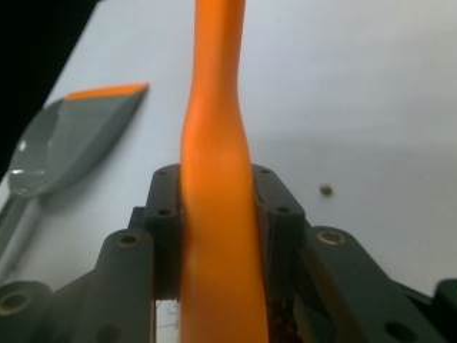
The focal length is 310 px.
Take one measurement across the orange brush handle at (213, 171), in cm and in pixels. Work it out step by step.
Actual span ≈ 1.9 cm
Edge pixels: (182, 171), (250, 171)
Apparent span = 250 - 182 = 68 px
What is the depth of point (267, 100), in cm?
20.0
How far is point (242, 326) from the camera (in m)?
0.069
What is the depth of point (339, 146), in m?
0.157
